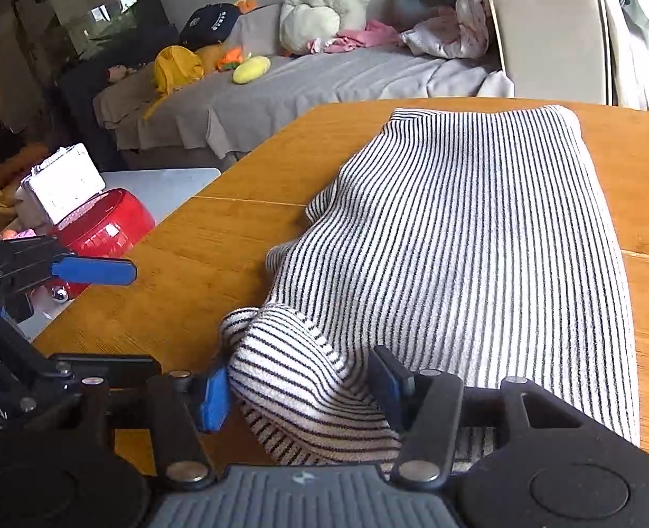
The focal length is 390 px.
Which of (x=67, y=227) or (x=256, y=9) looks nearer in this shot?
(x=67, y=227)

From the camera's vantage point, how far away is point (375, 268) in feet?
0.634

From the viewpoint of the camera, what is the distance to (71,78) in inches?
73.79

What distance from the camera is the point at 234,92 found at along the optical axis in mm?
1354

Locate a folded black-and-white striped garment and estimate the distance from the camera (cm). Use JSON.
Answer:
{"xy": [472, 232], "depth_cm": 19.7}

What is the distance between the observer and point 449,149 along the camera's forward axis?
0.869 feet

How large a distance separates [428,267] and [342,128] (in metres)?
0.325

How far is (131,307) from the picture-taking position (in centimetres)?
29.4

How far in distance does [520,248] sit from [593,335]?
5.9cm

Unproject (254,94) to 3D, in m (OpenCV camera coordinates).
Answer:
(-0.229, -0.568, 1.226)

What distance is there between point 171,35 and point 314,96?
6.425 feet

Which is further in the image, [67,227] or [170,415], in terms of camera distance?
[67,227]

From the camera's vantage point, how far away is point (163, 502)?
0.047 m

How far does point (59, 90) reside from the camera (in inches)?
74.19

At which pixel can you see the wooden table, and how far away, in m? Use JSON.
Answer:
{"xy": [214, 243], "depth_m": 0.335}

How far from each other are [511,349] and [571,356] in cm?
2.7

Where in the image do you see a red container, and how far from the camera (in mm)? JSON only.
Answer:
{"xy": [108, 227], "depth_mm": 614}

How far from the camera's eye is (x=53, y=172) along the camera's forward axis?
855mm

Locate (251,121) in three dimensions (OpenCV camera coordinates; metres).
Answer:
(-0.247, -0.489, 1.279)

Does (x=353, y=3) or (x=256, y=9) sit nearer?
(x=353, y=3)
